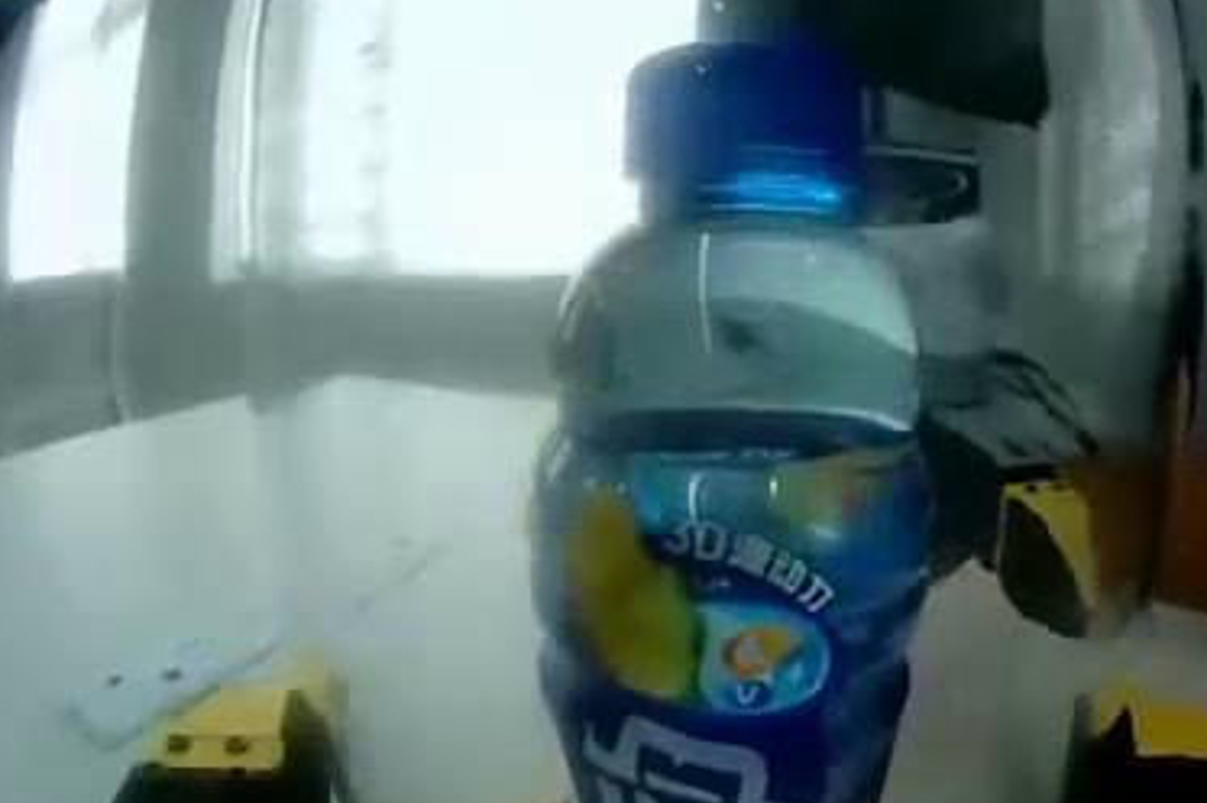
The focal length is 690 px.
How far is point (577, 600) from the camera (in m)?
0.094
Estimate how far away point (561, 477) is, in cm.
9.5
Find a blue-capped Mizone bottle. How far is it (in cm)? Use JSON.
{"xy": [732, 497], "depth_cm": 8.5}
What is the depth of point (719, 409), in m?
0.087
